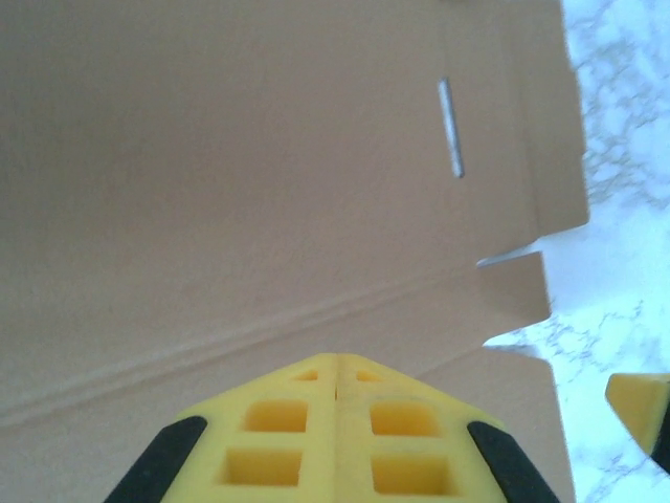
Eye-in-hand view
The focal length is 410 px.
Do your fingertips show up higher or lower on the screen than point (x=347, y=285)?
The fingertips are lower in the image.
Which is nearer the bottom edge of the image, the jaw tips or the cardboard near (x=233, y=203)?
The jaw tips are closer to the bottom edge than the cardboard near (x=233, y=203).
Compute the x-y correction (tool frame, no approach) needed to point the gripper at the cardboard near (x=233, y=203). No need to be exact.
Move 5cm to the left and 0cm up to align with the cardboard near (x=233, y=203).
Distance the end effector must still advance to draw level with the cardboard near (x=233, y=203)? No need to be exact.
Approximately 9cm.
